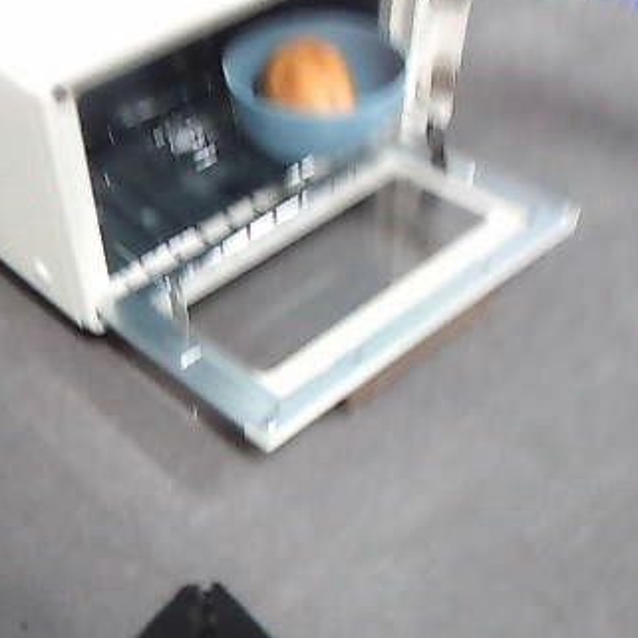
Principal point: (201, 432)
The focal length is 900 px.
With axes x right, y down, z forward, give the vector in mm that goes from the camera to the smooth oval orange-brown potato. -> (69, -246, 620)
